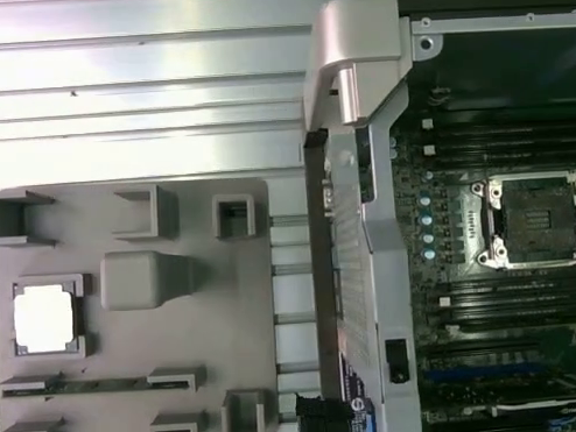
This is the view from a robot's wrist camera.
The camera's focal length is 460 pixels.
Measured in 3D, the distance from the surface at [349, 377] to the cpu at [46, 317] is 23.6 cm.
The camera is separated from the cpu at [46, 317] by 34.6 cm.
The straight-line distance between the surface at [342, 162] and the open motherboard socket at [535, 222] is 18.6 cm.
The depth of the open motherboard socket at [535, 222] is 36.0 cm.
The distance from the surface at [369, 207] to the surface at [334, 5] is 9.6 cm.
